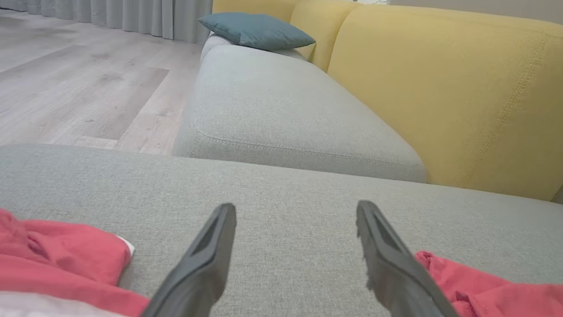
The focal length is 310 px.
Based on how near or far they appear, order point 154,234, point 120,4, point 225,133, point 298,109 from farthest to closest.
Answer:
point 120,4
point 298,109
point 225,133
point 154,234

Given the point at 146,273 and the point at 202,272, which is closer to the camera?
the point at 202,272

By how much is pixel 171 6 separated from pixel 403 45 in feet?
10.074

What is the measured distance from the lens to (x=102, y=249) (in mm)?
210

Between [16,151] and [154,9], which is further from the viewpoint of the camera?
[154,9]

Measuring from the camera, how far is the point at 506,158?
62.9 cm

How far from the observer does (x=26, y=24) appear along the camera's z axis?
2.673m

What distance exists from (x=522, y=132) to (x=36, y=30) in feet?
10.855

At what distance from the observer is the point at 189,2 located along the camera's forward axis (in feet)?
11.111

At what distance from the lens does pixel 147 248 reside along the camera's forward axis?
0.246 metres

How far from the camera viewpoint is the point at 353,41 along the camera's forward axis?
1.362 meters

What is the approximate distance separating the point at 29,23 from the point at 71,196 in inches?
132.87

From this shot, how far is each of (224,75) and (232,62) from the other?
0.207 m

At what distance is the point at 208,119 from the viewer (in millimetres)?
635

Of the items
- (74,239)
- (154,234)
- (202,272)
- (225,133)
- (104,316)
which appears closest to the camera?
(202,272)

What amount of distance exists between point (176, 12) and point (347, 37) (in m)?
2.620

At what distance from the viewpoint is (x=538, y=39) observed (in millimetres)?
575

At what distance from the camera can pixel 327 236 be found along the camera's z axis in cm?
29.9

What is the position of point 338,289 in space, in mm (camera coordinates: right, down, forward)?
(47, 106, 240)

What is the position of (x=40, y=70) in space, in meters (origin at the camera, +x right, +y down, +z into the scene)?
(-1.301, -0.477, 1.709)

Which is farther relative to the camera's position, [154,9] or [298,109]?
[154,9]

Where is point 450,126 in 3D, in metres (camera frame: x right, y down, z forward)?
(0.396, -0.075, 0.709)

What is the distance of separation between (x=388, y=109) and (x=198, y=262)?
99.3 cm
